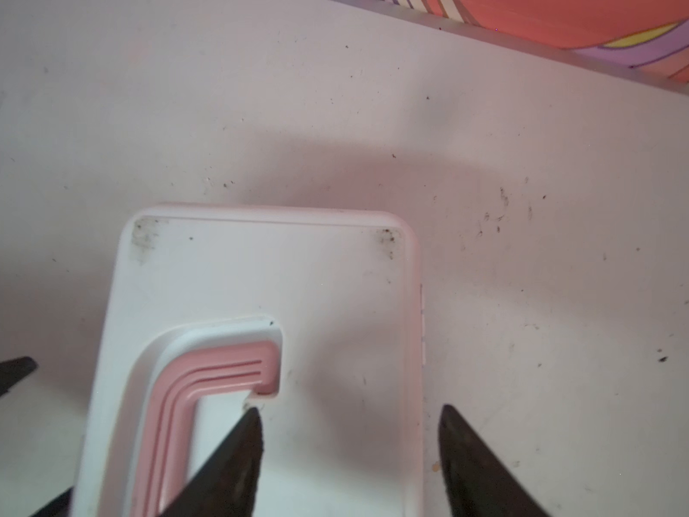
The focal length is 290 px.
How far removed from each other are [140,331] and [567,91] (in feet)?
1.31

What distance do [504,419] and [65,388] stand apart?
0.36 meters

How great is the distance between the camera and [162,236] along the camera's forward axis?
12.8cm

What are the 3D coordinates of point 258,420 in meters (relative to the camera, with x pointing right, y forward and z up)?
(-0.027, 0.090, -0.047)

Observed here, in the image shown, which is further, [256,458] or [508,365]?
[508,365]

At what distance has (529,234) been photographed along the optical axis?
0.26m

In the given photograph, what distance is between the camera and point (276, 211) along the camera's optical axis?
0.13 metres

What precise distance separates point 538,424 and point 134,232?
30.4cm

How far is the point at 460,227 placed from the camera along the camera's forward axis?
26.5 cm

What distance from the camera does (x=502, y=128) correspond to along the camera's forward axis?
0.929 feet

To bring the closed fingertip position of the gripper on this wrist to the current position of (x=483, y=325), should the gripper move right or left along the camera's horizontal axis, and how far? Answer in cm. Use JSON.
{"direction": "right", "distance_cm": 12.0}

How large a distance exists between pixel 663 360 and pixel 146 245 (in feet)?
1.26

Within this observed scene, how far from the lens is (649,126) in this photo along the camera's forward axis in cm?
28.4

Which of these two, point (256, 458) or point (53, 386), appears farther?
point (53, 386)

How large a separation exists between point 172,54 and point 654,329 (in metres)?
0.51

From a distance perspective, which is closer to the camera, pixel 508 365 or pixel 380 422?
pixel 380 422

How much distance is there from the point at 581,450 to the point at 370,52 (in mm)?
386

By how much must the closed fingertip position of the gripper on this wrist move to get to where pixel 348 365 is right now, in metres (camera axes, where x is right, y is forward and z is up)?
(0.002, 0.025, 0.009)

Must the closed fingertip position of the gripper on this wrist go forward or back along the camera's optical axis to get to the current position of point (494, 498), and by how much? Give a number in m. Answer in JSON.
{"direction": "back", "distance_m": 0.035}

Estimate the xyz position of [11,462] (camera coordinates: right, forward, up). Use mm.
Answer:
(-264, 229, -152)

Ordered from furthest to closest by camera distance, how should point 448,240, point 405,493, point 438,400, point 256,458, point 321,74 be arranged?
point 321,74 → point 448,240 → point 438,400 → point 405,493 → point 256,458

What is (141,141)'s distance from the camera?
0.28 m

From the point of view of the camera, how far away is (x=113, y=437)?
114 mm

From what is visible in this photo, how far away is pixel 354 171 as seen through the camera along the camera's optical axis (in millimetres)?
275

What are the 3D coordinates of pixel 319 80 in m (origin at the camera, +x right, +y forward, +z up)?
(-0.025, 0.293, 0.169)

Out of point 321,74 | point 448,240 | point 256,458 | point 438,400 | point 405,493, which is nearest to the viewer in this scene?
point 256,458

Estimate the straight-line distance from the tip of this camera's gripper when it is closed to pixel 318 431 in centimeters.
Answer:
2.6
